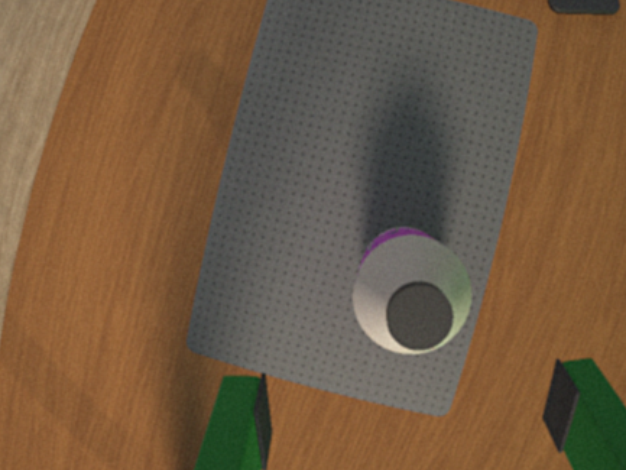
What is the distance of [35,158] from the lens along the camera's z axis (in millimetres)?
1229

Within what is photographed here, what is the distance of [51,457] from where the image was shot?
1.515 feet

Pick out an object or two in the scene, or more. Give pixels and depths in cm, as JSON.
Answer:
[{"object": "bottle", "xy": [414, 302], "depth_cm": 22.3}]

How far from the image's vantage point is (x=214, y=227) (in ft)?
1.385

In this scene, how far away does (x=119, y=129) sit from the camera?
429mm

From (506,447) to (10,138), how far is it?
1375 mm

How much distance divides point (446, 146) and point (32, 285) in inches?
15.76

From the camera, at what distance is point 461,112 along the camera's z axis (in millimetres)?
391

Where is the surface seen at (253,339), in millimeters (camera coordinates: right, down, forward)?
(-49, 87, 423)

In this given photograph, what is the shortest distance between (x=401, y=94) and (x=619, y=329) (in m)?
0.273

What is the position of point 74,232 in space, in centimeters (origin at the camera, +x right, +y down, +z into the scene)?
(-21.9, 0.0, 44.1)

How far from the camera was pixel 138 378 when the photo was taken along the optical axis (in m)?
0.441

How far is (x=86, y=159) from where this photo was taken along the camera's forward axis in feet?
1.429

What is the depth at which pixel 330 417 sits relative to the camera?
419 millimetres
